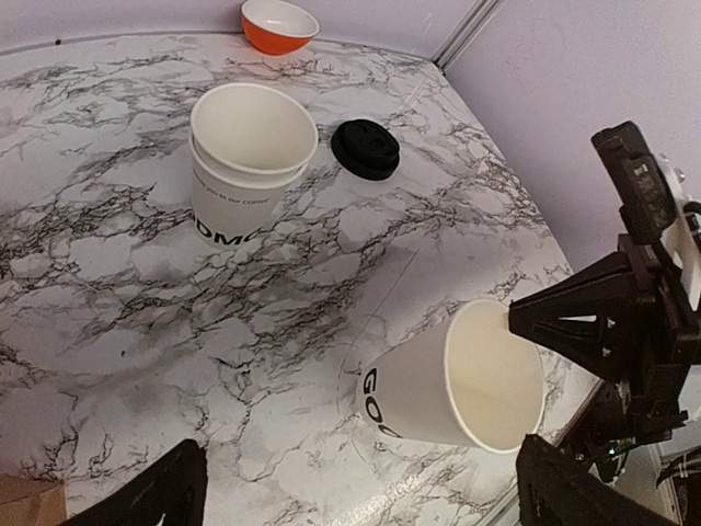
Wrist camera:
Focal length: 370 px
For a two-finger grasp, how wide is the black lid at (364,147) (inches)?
Just about 3.3 in.
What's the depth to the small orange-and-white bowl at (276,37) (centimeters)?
42.2 cm.
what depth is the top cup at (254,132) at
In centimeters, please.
It's 26.0 cm away.
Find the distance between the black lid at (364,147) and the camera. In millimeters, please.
421 mm.
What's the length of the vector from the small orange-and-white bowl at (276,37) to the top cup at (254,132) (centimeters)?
Somewhere around 26.4 cm.
